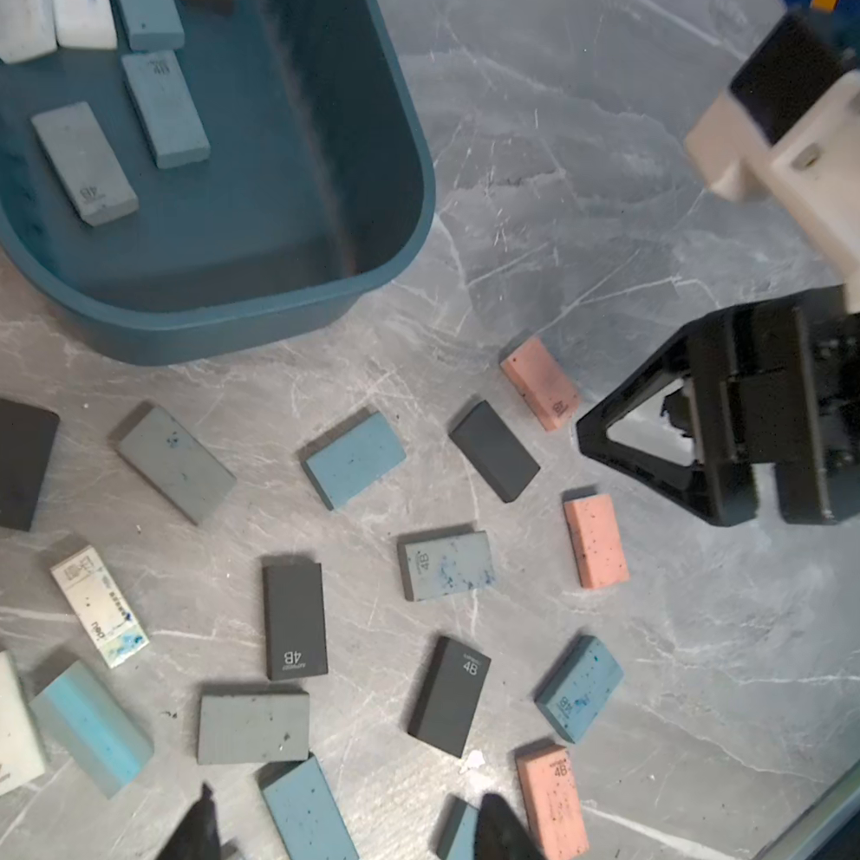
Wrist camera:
- the light-blue eraser near x=85, y=721 max extent (millimeters): 44
- the light-blue eraser near x=85, y=721–the pale grey eraser near x=68, y=129 distance (millimeters): 225
- the dark teal storage box/the light-blue eraser near x=85, y=721 farther from lens: dark teal storage box
